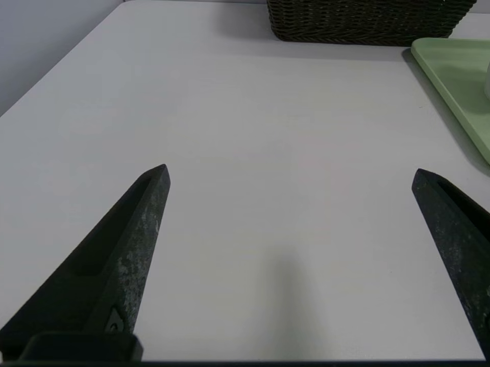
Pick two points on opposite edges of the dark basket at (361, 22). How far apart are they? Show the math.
Physical size: about 23.5 cm
Edges: (270, 22), (458, 22)
Apparent size = 458 - 270 = 188 px
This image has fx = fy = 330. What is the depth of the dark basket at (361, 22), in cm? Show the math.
Distance from the camera = focal length * physical size / apparent size = 330 * 23.5 / 188 = 41.2 cm
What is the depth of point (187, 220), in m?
0.218
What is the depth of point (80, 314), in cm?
6.4
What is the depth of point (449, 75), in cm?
37.6
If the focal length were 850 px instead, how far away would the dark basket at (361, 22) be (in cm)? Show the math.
Distance from the camera = focal length * physical size / apparent size = 850 * 23.5 / 188 = 106.2 cm
